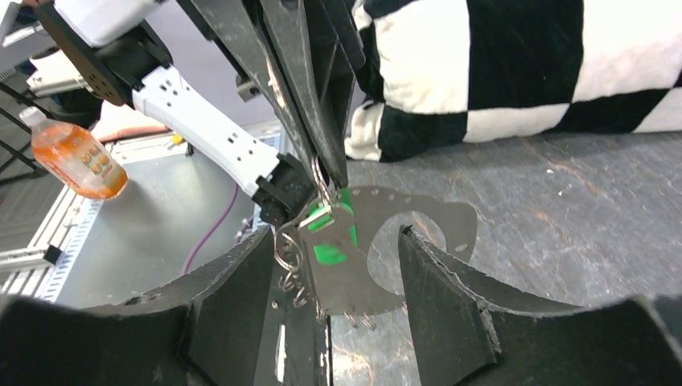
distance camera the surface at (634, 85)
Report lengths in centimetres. 50.1
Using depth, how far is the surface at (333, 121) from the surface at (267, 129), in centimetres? 62.3
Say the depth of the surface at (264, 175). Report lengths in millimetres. 458
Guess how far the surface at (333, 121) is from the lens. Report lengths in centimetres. 17.6
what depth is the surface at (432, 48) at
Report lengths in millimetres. 491
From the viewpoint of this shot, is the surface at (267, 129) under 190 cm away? Yes
